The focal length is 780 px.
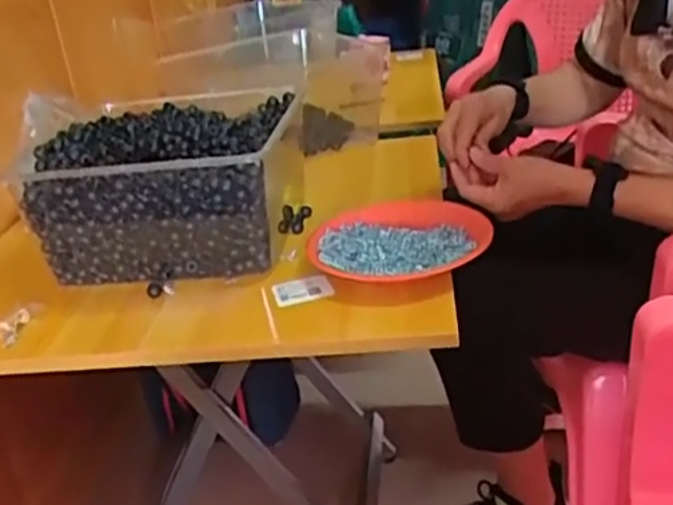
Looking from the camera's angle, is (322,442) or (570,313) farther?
(322,442)

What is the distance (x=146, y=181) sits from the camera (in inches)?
30.69

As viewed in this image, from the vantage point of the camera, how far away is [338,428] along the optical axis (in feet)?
4.130

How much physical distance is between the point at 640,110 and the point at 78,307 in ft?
2.356

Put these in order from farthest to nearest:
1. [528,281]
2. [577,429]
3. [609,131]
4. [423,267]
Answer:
[609,131] > [577,429] > [528,281] > [423,267]

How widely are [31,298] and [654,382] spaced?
25.60 inches

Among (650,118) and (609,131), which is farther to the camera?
(609,131)

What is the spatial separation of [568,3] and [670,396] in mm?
1458

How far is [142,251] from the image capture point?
2.736ft

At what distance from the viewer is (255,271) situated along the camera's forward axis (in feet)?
2.746

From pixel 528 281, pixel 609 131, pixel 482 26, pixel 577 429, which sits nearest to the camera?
pixel 528 281

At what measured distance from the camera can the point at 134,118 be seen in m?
0.977

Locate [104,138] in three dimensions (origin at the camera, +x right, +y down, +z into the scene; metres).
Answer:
(-0.276, -0.136, 0.924)

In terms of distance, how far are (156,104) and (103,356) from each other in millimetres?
405

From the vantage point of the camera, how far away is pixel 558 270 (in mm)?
889

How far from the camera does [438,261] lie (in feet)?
2.584

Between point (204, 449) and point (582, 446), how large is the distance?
522 millimetres

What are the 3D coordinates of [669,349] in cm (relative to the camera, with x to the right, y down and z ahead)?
(29.1, 8.5, 67.9)

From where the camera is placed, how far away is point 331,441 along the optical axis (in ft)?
4.098

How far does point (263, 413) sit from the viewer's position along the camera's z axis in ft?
4.397

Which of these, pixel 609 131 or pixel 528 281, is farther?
pixel 609 131

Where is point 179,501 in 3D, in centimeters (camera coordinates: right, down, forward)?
(-22.6, 35.9, 112.0)

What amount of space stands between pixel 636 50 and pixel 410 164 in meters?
0.393
